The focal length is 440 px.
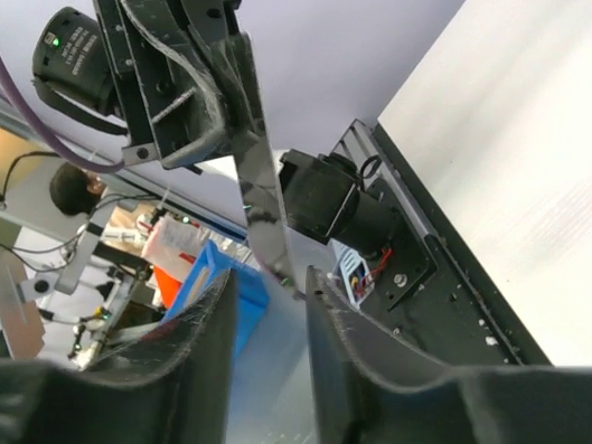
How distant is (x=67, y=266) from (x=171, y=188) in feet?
0.715

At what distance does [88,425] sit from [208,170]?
564mm

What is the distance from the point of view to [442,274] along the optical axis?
0.409 metres

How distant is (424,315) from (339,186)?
0.147m

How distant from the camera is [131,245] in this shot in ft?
4.489

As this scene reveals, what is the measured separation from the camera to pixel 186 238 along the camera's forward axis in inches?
39.65

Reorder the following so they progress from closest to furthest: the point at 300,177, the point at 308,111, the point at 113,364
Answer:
the point at 113,364 → the point at 300,177 → the point at 308,111

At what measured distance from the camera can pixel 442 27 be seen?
691 mm

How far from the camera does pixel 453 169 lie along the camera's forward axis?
1.537ft

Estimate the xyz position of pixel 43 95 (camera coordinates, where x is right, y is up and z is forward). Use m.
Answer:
(-0.175, 0.087, 0.294)

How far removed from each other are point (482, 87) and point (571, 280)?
0.264 metres

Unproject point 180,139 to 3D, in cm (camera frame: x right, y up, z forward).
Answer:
(-5.8, 4.1, 21.7)

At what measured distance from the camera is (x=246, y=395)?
0.650 meters

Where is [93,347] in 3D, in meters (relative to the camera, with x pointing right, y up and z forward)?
(-1.308, -0.808, 2.779)

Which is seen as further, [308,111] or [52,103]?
[308,111]

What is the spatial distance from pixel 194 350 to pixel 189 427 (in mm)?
19

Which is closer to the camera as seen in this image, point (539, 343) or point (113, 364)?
point (113, 364)

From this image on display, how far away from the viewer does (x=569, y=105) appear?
1.216ft

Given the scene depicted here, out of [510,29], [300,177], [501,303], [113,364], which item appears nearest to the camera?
[113,364]

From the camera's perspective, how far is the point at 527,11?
0.477m

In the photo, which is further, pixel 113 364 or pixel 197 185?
pixel 197 185

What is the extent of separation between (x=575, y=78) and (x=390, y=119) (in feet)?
0.970

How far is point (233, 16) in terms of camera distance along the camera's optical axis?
24.2 centimetres
